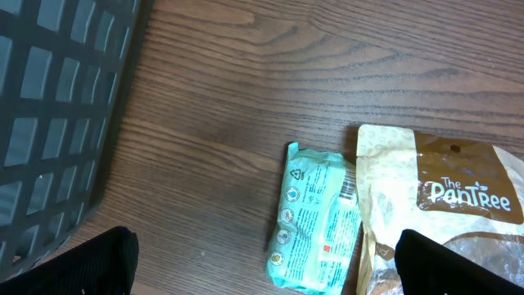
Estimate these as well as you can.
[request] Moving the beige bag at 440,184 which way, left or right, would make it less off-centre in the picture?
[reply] Left
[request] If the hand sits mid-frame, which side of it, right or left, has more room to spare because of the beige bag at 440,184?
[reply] Left
